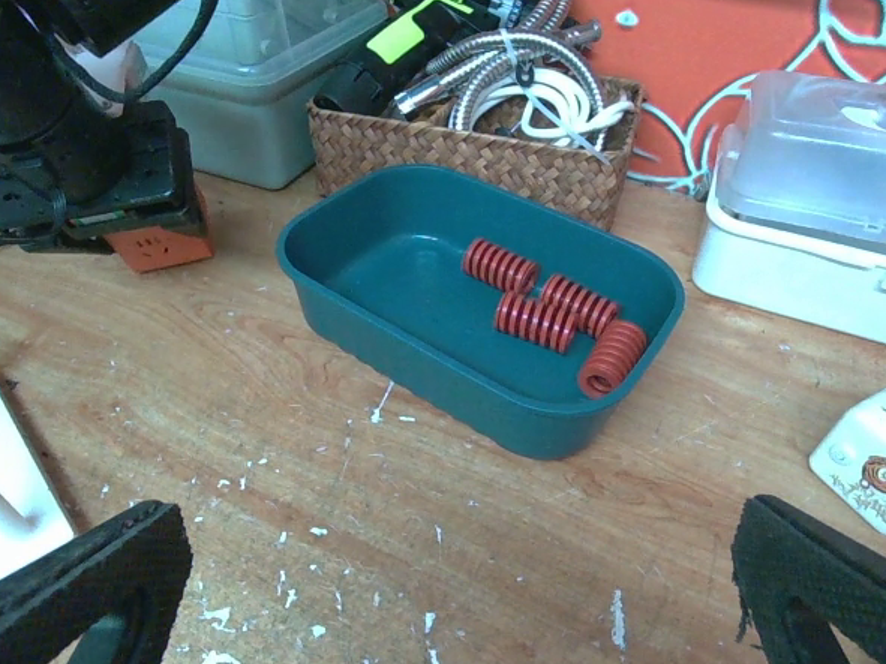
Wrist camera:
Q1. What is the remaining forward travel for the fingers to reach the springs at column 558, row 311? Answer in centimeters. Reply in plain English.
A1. Estimated 28.3 centimetres.

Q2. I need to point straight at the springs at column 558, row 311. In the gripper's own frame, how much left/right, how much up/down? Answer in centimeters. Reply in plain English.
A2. The gripper should go 6.3 centimetres to the right and 9.5 centimetres down.

